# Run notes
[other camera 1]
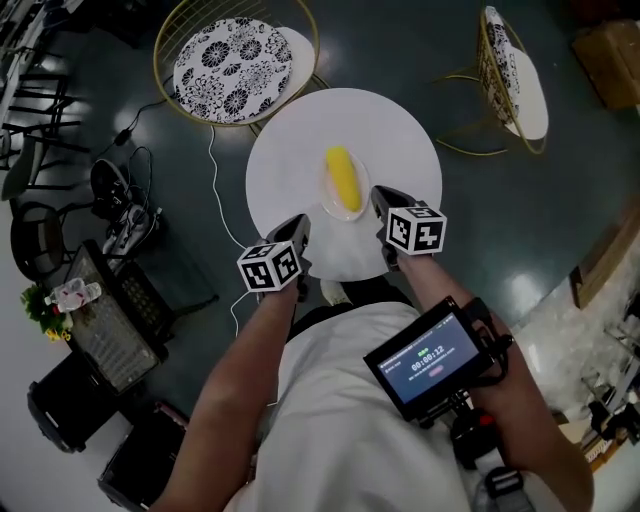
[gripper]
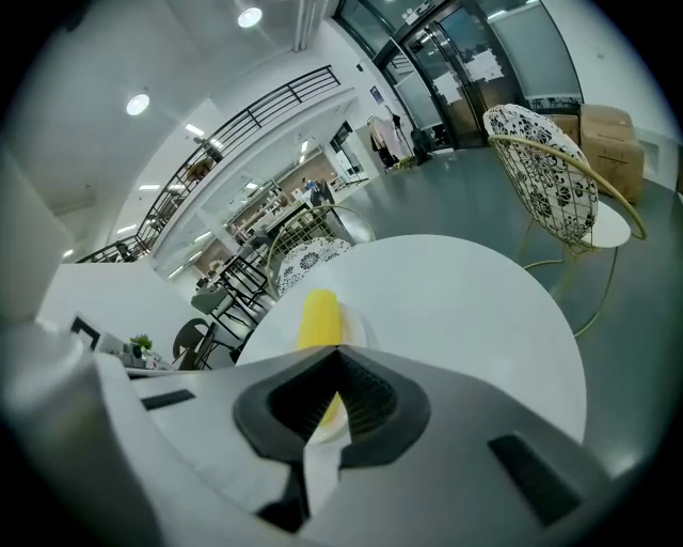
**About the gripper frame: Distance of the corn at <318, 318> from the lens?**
The depth is 7.0 inches.

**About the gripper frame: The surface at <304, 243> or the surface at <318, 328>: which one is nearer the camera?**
I'd say the surface at <318, 328>.

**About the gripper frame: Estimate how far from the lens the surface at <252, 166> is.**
The depth is 139.4 inches.

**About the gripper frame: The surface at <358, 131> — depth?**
Close to 144.4 inches.

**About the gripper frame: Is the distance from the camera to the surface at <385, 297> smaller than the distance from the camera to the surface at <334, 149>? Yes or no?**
yes

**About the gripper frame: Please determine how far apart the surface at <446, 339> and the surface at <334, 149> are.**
Approximately 246.7 inches.

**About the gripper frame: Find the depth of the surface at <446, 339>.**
That's 5.3 inches.

